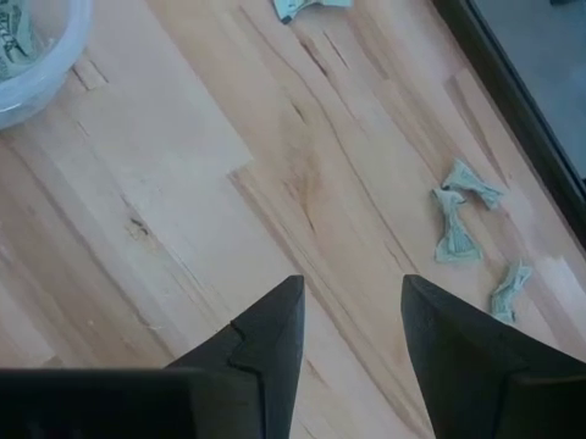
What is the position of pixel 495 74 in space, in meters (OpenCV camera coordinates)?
(0.173, -0.123, 0.326)

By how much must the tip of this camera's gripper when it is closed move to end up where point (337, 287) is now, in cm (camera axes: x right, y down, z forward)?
(1.0, 2.1, 12.5)

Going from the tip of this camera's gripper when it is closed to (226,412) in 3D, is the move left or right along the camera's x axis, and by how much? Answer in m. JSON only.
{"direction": "left", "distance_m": 0.025}

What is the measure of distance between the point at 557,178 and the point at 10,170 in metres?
0.391

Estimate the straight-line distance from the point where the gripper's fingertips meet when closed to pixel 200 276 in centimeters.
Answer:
11.5

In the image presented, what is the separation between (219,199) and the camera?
0.217m

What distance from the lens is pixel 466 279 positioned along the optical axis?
10.91 inches

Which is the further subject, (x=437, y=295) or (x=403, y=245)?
(x=403, y=245)

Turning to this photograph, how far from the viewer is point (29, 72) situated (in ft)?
0.469

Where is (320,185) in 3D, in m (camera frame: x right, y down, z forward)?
(0.017, -0.021, 0.244)

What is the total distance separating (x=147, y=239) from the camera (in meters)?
0.197

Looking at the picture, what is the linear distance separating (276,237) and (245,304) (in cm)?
4.1

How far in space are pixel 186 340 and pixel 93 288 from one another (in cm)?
4.9

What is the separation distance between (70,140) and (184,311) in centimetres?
9.8

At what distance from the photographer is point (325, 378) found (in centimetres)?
21.8

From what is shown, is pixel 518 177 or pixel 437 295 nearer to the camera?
pixel 437 295

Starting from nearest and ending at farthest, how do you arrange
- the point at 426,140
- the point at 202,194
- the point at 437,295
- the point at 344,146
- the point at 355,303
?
the point at 437,295 < the point at 202,194 < the point at 355,303 < the point at 344,146 < the point at 426,140

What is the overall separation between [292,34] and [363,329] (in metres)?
0.195

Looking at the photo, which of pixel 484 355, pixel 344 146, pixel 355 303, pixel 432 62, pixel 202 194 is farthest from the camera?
pixel 432 62

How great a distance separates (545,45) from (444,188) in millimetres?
2350

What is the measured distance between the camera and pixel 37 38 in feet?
0.635

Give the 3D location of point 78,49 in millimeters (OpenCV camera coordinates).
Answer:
(-81, -64, 153)

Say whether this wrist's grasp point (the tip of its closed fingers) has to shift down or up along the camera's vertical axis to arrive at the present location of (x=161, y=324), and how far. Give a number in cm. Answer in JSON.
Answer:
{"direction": "down", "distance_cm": 3.1}

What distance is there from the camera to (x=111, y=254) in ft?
0.623

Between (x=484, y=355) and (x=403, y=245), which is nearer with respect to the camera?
(x=484, y=355)

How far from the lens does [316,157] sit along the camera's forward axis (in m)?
0.248

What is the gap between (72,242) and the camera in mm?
184
